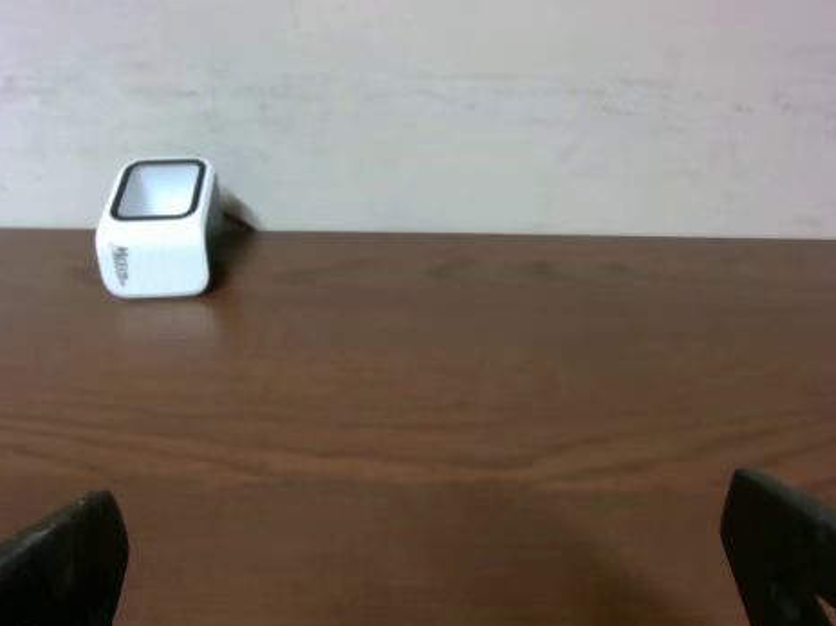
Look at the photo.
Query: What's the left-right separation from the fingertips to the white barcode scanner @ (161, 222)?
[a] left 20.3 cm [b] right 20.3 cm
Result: a
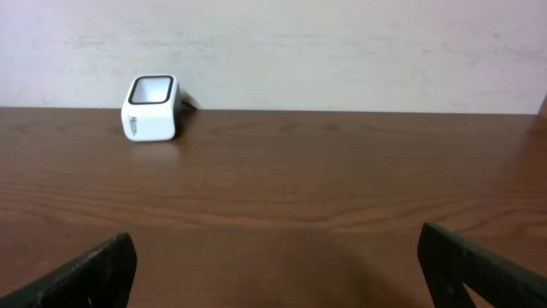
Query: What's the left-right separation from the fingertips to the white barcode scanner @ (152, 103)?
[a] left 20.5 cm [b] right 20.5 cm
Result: a
